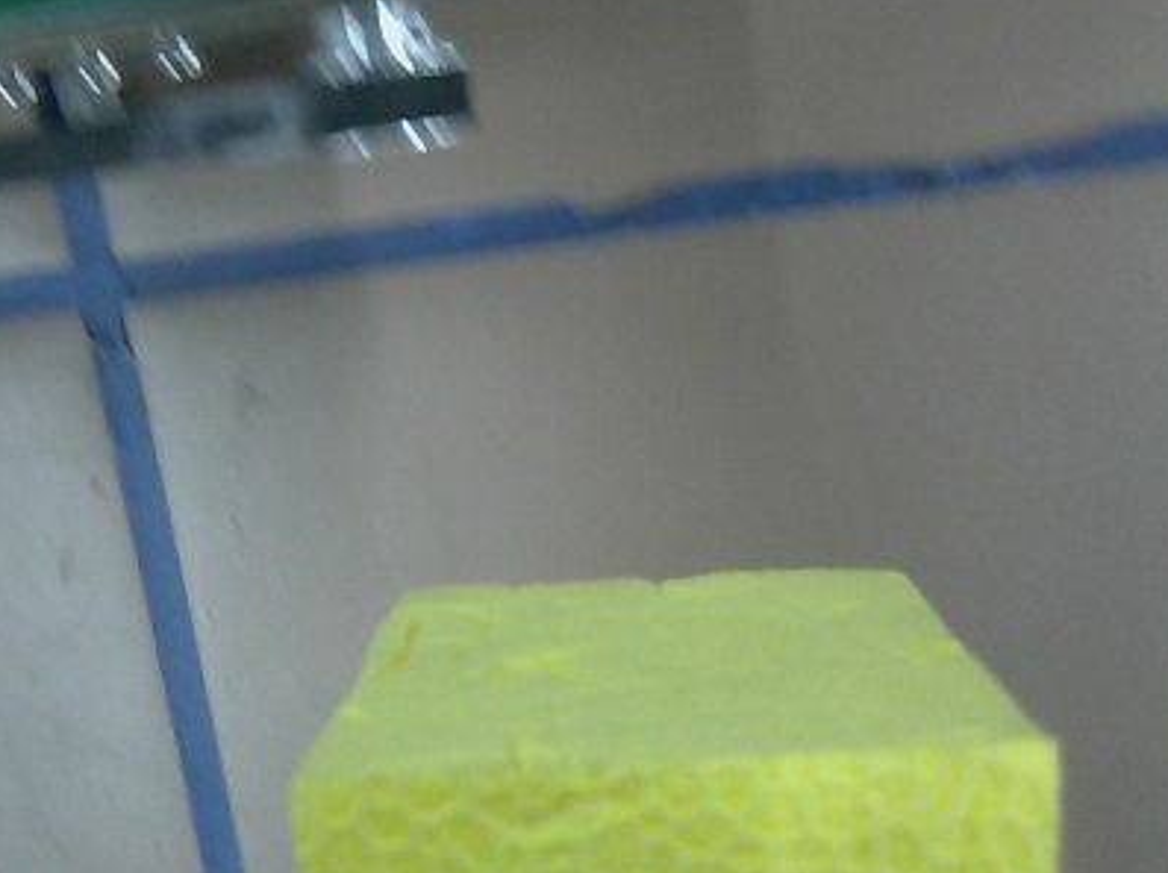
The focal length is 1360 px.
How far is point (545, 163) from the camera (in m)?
0.283
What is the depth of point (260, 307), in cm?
29.8
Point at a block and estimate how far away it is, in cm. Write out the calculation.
Position in the image: (675, 827)
Endpoints: (295, 831), (1060, 831)
Size in pixels = 1060 - 295 = 765 px
Actual size: about 6.1 cm
Distance from the camera = focal length * actual size / size in pixels = 1360 * 6.1 / 765 = 10.8 cm
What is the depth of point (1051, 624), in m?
0.293
